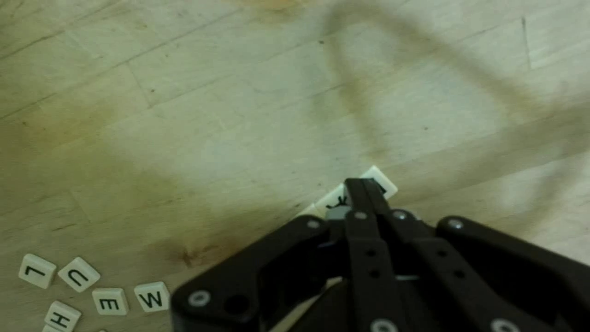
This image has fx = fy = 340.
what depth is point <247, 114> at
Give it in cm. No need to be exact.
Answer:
About 17 cm.
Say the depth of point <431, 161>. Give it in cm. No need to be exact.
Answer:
About 17 cm.
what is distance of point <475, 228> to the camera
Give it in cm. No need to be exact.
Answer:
About 12 cm.
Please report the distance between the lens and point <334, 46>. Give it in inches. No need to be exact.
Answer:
About 6 in.
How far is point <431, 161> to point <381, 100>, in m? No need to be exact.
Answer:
About 0.04 m.
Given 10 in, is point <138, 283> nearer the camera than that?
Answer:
Yes.
